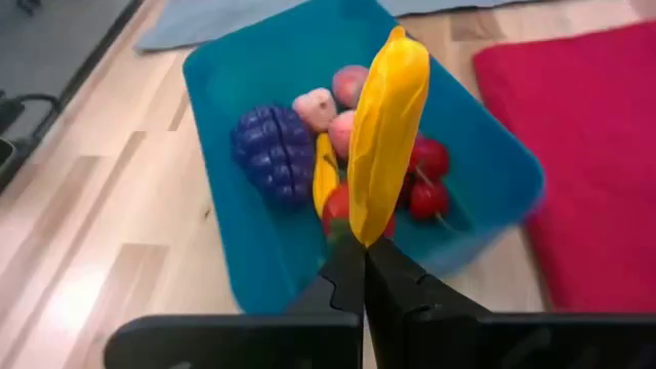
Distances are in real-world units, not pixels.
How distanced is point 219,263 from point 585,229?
200 millimetres

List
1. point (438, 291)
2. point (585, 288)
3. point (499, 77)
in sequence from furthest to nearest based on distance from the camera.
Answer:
point (499, 77) → point (585, 288) → point (438, 291)

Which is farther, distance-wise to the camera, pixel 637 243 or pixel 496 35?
pixel 496 35

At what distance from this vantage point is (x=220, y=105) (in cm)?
21.9

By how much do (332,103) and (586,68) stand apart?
0.171 meters

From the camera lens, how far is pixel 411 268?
7.7 cm

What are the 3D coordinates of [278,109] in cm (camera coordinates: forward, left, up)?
(19.6, 2.9, 4.5)

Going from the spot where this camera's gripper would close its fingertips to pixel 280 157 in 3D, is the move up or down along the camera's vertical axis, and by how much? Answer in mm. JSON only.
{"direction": "up", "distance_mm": 35}

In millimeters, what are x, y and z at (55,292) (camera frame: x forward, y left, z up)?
(215, 177, -69)

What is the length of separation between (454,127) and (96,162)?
27.7 centimetres

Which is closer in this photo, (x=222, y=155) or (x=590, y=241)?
(x=590, y=241)

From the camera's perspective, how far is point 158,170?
25.5cm

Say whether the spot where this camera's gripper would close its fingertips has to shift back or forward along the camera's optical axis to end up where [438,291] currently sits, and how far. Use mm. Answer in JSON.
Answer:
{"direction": "back", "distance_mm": 42}

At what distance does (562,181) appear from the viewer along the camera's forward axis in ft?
0.598

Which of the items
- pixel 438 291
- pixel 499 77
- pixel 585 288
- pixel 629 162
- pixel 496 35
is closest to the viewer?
pixel 438 291

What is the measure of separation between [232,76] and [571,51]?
0.234 metres

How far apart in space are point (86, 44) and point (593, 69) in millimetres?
495

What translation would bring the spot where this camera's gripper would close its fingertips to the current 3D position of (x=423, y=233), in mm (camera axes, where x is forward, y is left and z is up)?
(77, -42, -8)

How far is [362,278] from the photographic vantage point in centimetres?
7.2

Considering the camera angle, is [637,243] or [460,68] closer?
[637,243]

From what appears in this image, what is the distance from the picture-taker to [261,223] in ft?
0.671

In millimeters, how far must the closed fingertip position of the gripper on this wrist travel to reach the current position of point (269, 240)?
101

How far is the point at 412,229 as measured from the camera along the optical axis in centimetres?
18.9

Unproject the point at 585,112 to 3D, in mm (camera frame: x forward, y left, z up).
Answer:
(203, -158, 45)

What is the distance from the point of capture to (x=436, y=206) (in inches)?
7.20

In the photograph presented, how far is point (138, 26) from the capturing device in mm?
383

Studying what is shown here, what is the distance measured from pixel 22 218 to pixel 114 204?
0.081 meters
